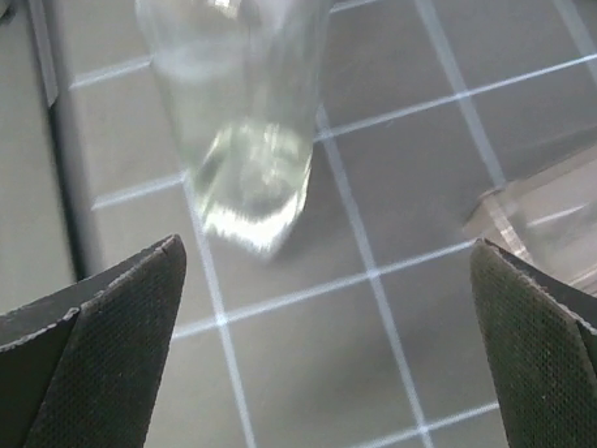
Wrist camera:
Q1. So how far away from us is the spot at pixel (502, 158) in this picture, in centimetres? Round it. Answer in a sentence.
A1. Relative to the camera, the spot at pixel (502, 158) sits at a depth of 36 cm.

Q2. So how far away from us is the spot at pixel (596, 268) in this picture, in centimetres? Round it. Answer in a sentence.
A2. Relative to the camera, the spot at pixel (596, 268) sits at a depth of 34 cm.

Q3. So how far away from us is the spot at pixel (52, 222) in this picture, in centimetres? Round it. Answer in a sentence.
A3. Relative to the camera, the spot at pixel (52, 222) sits at a depth of 38 cm.

Q4. So how far away from us is the spot at pixel (518, 186) in this picture, in centimetres? Round it. Answer in a sentence.
A4. Relative to the camera, the spot at pixel (518, 186) sits at a depth of 36 cm.

Q5. So how far away from us is the spot at pixel (326, 169) in this picture, in centimetres? Round it. Answer in a sentence.
A5. Relative to the camera, the spot at pixel (326, 169) sits at a depth of 37 cm.

Q6. So how far away from us is the spot at pixel (460, 332) in this picture, in centimetres? Round it. Answer in a sentence.
A6. Relative to the camera, the spot at pixel (460, 332) sits at a depth of 34 cm.

Q7. I'd like to know the distance between the spot at pixel (518, 186) and the spot at pixel (460, 332). Report lengths in centimetres. Round it. Answer in a sentence.
A7. The spot at pixel (460, 332) lies at a distance from the spot at pixel (518, 186) of about 11 cm.

Q8. what depth is the spot at pixel (250, 272) at
Report lengths in centimetres. Round it. Answer in a sentence.
A8. The range from the camera to the spot at pixel (250, 272) is 36 cm.

